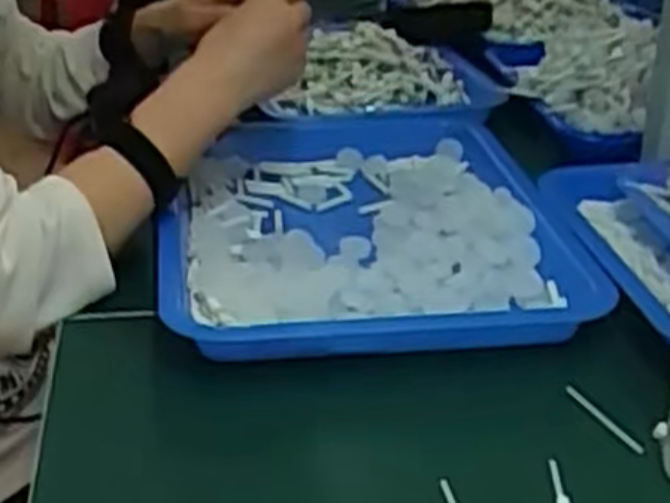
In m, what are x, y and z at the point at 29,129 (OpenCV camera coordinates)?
(-0.293, -0.117, 1.023)

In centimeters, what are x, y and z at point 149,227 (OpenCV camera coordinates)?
(-12.0, -1.5, 69.9)

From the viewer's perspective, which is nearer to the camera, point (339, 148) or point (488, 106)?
point (339, 148)

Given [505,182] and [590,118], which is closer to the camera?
[505,182]

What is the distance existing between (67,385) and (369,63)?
515 mm

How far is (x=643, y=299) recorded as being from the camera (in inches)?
25.10

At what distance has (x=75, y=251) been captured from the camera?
64.3cm

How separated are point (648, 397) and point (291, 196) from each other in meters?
0.327

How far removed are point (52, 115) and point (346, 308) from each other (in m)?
0.470

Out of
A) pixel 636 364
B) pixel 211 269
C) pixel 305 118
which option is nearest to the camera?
pixel 636 364

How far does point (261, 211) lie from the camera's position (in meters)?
0.774

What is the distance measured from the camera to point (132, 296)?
2.124 ft

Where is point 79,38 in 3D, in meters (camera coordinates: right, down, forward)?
(-0.223, -0.186, 0.934)

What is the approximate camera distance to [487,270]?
2.290 ft

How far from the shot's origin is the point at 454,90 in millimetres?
1014

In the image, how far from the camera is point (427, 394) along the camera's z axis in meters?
0.612

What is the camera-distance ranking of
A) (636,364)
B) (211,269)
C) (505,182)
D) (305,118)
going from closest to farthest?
(636,364)
(211,269)
(505,182)
(305,118)

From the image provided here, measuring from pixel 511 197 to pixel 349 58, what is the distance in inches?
13.20

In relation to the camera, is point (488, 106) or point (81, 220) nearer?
point (81, 220)

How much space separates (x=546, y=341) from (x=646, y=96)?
33.9 centimetres

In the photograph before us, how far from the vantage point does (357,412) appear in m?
0.597

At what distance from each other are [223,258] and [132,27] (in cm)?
28.3

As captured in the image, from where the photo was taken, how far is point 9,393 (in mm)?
862
